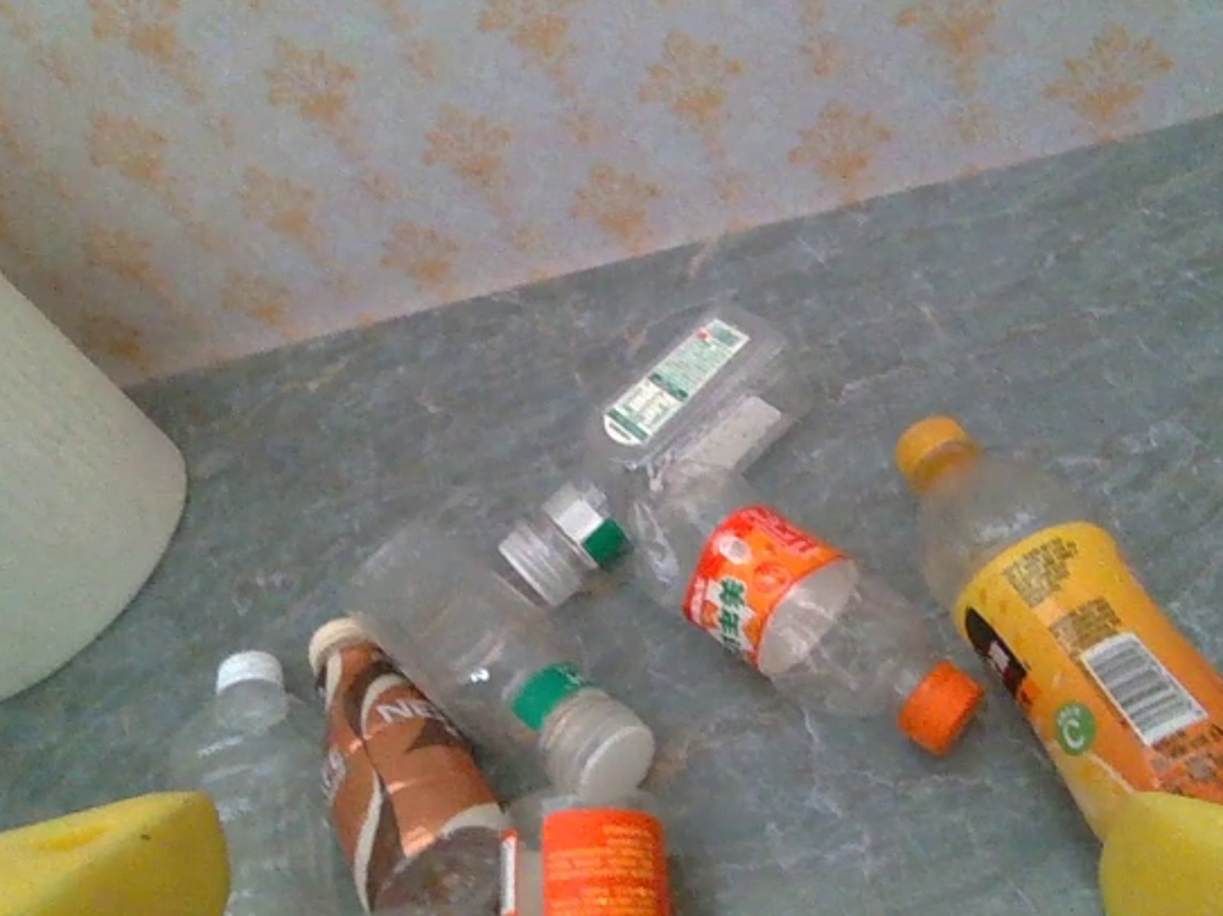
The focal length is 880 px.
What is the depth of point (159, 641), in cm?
51.1
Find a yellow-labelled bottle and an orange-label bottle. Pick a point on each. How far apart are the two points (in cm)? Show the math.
Yellow-labelled bottle: at (1131, 711), depth ≈ 25.7 cm
Orange-label bottle: at (603, 858), depth ≈ 28.9 cm
Offset in the image plane ≈ 16.7 cm
Depth offset = 28.9 - 25.7 = 3.2 cm
Distance = √(offset in the image plane² + depth offset²) = √(16.7² + 3.2²) = 17.0 cm
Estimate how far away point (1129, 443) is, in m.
0.38
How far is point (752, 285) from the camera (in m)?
0.52
